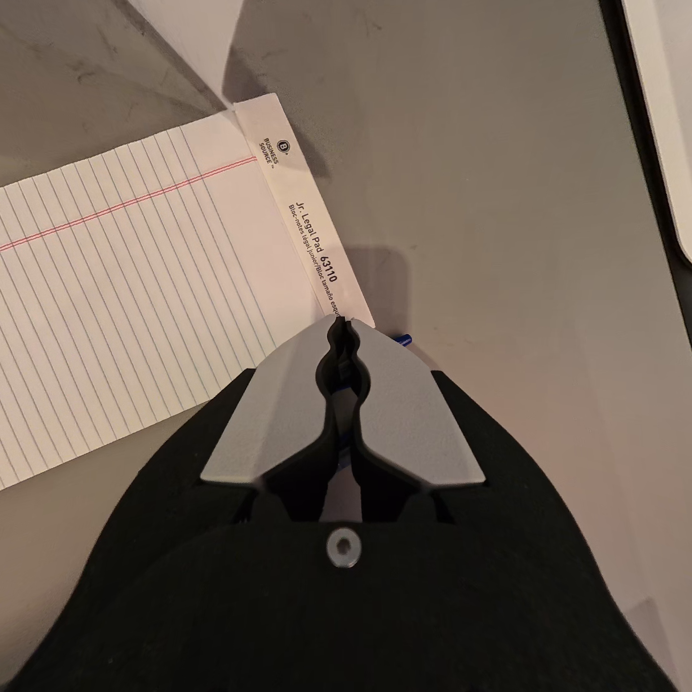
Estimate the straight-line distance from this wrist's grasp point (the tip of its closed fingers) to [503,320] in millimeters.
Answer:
88

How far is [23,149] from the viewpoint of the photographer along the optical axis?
5.43 inches

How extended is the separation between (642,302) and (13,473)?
0.335 meters

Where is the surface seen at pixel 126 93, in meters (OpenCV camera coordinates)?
(-0.108, -0.124, 0.143)

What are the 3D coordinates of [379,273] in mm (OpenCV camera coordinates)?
(18, -38, 153)

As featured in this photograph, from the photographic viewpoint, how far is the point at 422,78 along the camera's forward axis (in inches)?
6.15

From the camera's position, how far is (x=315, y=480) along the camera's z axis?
71 mm

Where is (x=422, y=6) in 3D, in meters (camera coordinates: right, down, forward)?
(0.041, -0.184, 0.157)

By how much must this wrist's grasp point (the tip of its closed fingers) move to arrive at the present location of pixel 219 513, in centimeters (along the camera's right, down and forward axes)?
(-2.4, 4.3, -8.6)

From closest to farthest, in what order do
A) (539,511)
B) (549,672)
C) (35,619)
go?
(549,672) → (539,511) → (35,619)

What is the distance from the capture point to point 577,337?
6.37 inches

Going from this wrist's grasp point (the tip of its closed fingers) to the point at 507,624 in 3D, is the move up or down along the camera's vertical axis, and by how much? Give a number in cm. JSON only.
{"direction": "down", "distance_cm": 5.0}

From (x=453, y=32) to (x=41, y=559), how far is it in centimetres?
33.7

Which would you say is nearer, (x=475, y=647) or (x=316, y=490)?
(x=475, y=647)

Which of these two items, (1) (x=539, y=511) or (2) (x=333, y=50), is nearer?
(1) (x=539, y=511)

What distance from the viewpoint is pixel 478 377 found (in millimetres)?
156

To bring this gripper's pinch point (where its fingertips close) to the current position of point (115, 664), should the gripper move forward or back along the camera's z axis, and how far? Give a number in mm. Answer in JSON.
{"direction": "back", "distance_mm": 106}

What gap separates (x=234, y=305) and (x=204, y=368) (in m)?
0.034

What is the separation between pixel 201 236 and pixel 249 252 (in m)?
0.024

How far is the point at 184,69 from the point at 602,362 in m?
0.269

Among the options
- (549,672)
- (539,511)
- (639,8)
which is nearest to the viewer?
(549,672)

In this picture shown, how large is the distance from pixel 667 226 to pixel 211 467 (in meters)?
0.258

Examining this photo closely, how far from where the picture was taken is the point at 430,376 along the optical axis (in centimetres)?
9.2

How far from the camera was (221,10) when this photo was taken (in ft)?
0.484

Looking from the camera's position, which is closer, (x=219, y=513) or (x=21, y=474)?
(x=219, y=513)

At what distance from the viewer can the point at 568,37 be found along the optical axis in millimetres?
164

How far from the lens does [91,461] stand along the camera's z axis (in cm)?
13.8
